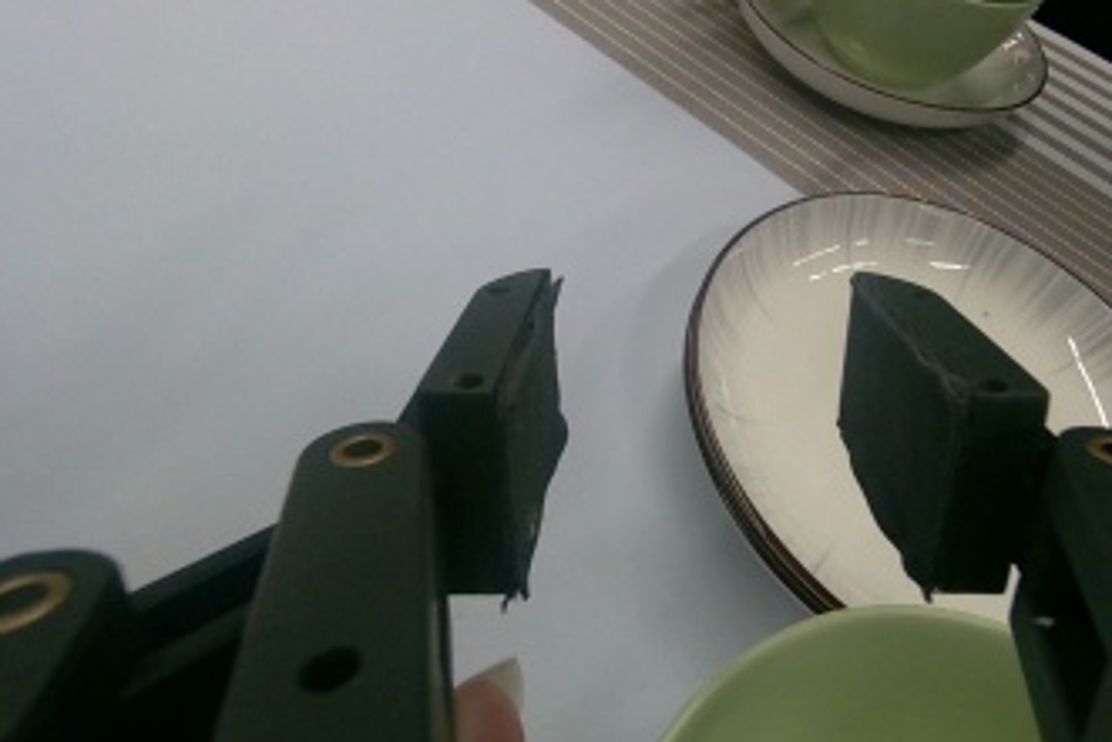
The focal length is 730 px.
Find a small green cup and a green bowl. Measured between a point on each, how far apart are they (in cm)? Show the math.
Small green cup: pixel (915, 28), depth ≈ 34.5 cm
Green bowl: pixel (878, 673), depth ≈ 13.6 cm
Offset in the image plane ≈ 22.7 cm
Depth offset = 34.5 - 13.6 = 20.9 cm
Total distance = √(offset in the image plane² + depth offset²) = √(22.7² + 20.9²) = 30.9 cm
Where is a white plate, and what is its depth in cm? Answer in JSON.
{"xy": [959, 102], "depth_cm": 38.5}
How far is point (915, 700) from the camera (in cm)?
14.0
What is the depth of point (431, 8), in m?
0.357
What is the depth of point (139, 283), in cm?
23.2
